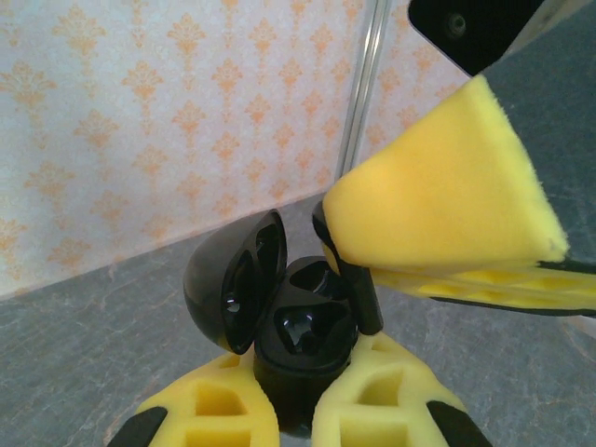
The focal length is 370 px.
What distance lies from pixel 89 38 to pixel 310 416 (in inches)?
21.29

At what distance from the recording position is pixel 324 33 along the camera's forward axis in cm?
70.7

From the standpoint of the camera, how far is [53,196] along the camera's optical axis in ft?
1.682

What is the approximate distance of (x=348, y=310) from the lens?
86 millimetres

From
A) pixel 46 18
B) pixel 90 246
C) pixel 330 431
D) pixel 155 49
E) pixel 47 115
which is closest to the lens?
pixel 330 431

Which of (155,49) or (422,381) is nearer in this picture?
(422,381)

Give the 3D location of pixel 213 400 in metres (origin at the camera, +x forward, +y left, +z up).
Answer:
(0.067, 0.015, -0.032)

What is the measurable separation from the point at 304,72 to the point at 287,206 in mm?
288

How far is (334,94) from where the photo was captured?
80.6 cm

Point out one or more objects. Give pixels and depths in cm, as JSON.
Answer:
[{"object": "black earbud", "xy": [359, 291], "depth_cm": 7.7}, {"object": "black charging case", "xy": [303, 340], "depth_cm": 8.2}]

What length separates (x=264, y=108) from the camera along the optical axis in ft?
2.281

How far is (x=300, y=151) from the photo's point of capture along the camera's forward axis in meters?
0.821

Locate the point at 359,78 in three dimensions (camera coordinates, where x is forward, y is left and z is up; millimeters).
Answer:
(816, -148, 326)

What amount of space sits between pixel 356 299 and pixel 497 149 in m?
0.039

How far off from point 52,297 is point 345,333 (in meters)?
0.588

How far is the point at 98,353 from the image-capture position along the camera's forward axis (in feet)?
1.521

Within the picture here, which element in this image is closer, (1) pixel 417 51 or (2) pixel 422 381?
(2) pixel 422 381

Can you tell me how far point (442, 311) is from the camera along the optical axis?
1.986 ft
